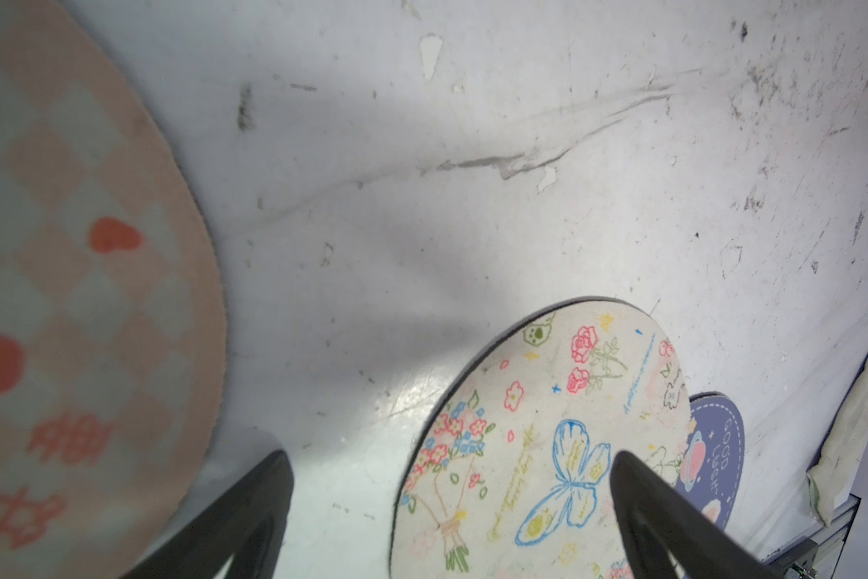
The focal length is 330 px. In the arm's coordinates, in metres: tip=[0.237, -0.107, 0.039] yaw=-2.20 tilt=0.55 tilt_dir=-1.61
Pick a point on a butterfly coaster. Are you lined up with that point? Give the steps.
Butterfly coaster: pixel (542, 426)
Where the gripper would land: (429, 427)
Error right in the picture ≈ 0.053 m
Error up in the picture ≈ -0.016 m
Picture right, in the arm's axes = (cos(yaw), sin(yaw)) = (cos(-2.20), sin(-2.20)) = (-0.589, -0.808)
Picture up, in the arm's axes = (-sin(yaw), cos(yaw)) = (0.808, -0.589)
Move = error right × picture right + error up × picture up = 0.053 × (-0.589, -0.808) + (-0.016) × (0.808, -0.589) = (-0.044, -0.033) m
New position = tip + move = (0.237, -0.107) + (-0.044, -0.033) = (0.193, -0.140) m
Length of the move = √((-0.044)² + (-0.033)²) = 0.055 m
Lined up (within 0.02 m)? 0.055 ≥ 0.02, so no
